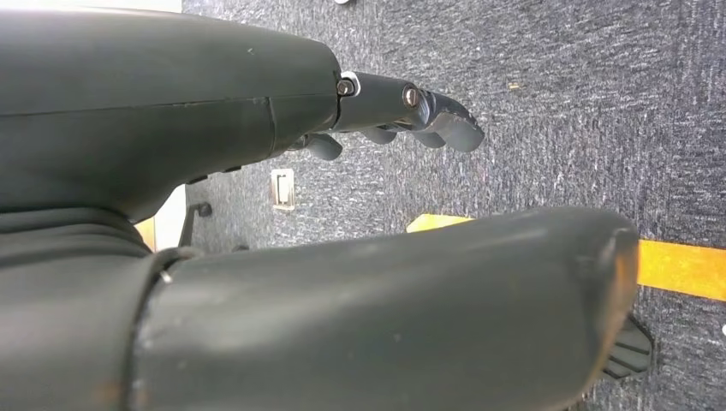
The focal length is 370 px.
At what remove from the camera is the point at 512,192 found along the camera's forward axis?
54.1 cm

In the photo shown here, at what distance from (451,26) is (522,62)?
14.2cm

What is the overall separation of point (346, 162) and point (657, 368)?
23.56 inches

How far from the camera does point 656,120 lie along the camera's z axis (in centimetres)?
41.7

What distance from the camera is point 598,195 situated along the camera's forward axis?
46.2 centimetres

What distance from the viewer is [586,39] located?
0.46 meters

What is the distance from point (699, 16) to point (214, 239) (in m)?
1.29

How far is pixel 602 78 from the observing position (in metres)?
0.45

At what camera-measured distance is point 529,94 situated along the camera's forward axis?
51.5 centimetres

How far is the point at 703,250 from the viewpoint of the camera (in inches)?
15.57

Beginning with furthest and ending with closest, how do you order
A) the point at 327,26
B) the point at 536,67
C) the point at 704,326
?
the point at 327,26, the point at 536,67, the point at 704,326

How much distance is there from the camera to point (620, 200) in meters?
0.45

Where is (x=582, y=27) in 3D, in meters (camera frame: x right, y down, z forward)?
(0.277, -0.222, 0.464)

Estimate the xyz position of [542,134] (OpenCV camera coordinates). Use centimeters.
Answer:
(24.6, -9.4, 50.6)

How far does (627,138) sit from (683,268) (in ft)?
0.52

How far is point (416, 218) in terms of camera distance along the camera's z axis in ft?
2.19

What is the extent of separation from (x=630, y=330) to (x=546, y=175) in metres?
0.21

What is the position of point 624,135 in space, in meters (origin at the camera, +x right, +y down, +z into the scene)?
(0.313, -0.080, 0.439)

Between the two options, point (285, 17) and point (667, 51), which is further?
point (285, 17)

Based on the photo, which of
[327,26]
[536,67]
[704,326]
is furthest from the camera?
[327,26]

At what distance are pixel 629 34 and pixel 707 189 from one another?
0.641 feet

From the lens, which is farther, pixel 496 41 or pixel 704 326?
pixel 496 41
